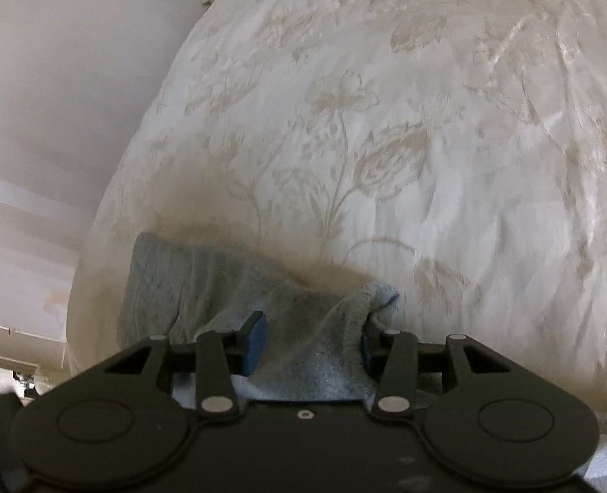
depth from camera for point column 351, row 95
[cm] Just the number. 22.9
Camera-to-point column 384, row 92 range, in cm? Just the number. 20.8
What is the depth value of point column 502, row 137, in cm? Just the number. 14.4
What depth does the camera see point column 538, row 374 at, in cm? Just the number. 10.3
